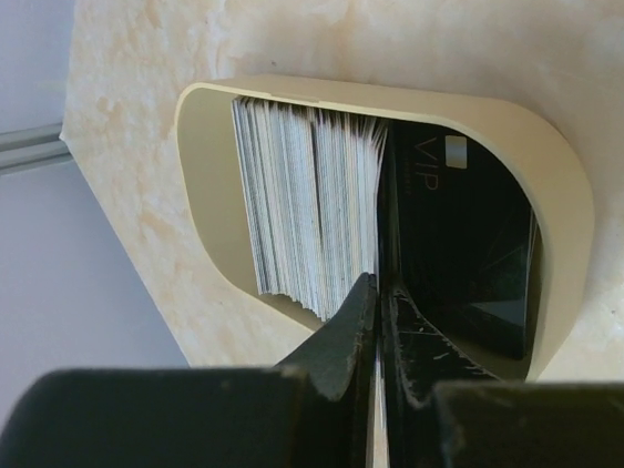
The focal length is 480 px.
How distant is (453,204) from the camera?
159 millimetres

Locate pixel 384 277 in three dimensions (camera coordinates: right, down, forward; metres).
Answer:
(0.022, 0.013, 0.145)

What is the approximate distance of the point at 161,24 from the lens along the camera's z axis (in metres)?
0.299

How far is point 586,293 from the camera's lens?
150 mm

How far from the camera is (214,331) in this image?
1.332 feet

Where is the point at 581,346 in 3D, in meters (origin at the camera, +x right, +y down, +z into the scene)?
(0.095, 0.040, 0.159)

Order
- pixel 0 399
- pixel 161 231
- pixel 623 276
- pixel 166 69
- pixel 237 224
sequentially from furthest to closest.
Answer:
pixel 0 399 → pixel 161 231 → pixel 166 69 → pixel 237 224 → pixel 623 276

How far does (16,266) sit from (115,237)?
90 millimetres

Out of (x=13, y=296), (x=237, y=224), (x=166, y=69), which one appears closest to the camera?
(x=237, y=224)

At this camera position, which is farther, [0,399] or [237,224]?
[0,399]

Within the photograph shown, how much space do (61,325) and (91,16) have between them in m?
0.284

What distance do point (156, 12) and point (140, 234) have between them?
0.699ft

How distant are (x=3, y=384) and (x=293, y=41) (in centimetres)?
41.0

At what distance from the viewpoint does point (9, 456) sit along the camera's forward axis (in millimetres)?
34

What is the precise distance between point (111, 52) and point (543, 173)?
13.45 inches

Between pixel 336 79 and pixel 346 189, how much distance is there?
0.202 feet

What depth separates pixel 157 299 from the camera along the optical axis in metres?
0.481

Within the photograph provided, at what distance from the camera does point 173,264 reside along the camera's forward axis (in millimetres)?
420

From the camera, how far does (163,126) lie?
0.344 meters

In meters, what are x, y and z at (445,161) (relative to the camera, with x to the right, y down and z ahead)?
(0.045, -0.025, 0.157)

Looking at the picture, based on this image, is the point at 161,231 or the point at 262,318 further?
the point at 161,231

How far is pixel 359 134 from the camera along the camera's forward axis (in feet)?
0.516

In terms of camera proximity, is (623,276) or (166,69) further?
(166,69)
